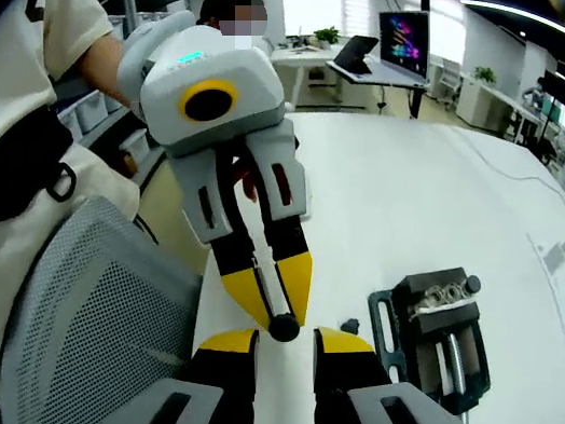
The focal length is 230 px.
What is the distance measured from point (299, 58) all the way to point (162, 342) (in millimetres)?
2050

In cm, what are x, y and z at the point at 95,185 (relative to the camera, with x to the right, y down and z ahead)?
(-18.8, -2.9, 17.3)

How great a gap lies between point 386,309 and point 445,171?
346 millimetres

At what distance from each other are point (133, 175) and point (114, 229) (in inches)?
71.11

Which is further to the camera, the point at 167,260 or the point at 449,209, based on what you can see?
the point at 449,209

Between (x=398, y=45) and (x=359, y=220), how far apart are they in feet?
2.406

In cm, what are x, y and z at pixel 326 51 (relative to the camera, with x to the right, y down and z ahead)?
(49.7, -184.5, 211.6)

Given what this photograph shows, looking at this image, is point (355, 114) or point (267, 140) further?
point (355, 114)

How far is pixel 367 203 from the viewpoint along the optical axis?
324 mm

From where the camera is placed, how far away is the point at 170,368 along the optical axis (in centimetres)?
18.2

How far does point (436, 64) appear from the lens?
8.845 feet

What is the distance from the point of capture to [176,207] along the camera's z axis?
151.4 centimetres

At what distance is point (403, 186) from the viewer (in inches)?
13.84

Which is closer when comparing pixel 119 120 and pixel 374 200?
pixel 374 200

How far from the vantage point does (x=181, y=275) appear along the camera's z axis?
0.780ft

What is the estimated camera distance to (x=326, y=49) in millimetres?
2330

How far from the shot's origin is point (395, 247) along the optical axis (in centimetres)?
26.6

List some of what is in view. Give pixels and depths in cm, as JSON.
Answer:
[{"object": "stopper", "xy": [283, 327], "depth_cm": 12.3}]
